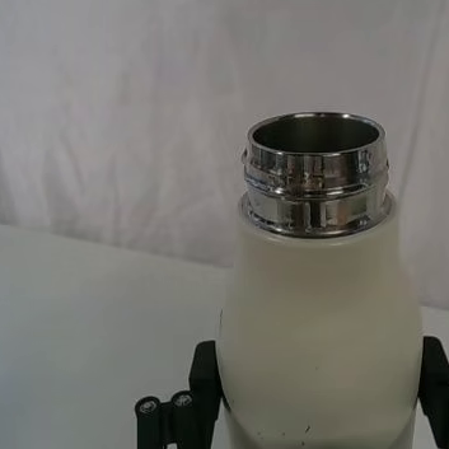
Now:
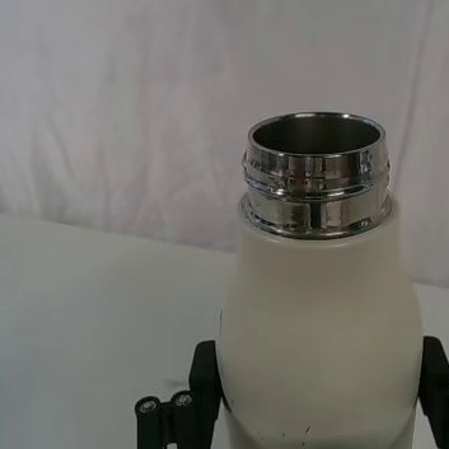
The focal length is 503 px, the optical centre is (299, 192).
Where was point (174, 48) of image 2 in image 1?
[186, 70]
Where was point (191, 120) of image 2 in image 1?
[200, 139]
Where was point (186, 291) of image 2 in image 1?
[191, 308]
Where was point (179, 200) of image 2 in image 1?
[187, 216]
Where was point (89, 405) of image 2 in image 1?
[95, 418]
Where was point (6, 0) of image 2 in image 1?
[26, 21]
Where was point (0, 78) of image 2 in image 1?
[17, 94]
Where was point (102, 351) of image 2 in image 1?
[108, 365]
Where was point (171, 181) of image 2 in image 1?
[179, 198]
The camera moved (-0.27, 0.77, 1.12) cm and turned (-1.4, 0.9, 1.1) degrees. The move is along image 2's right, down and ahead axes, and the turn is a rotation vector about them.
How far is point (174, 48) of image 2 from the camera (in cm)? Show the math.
Match in image 1: (186, 70)
Lens distortion: small
Corrected for the turn = (186, 70) rotated by (1.4, -0.9, -1.1) degrees = (174, 59)
Shift in y = 59 - 48 = 11 px
Pixels from centre = 59 - 192 = -133 px
Depth = (focal length * move down - pixels from centre * move ahead) / shift = (503 * 0.77 - (-133) * 1.12) / 11 = (387.31 - (-148.96)) / 11 = 536.27 / 11 = 48.8 cm
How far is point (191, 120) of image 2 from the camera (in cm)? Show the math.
Match in image 1: (200, 139)
Lens distortion: small
Corrected for the turn = (200, 139) rotated by (1.4, -0.9, -1.1) degrees = (190, 128)
Shift in y = 128 - 120 = 8 px, too small to triangulate
Depth by eye: about 52.2 cm
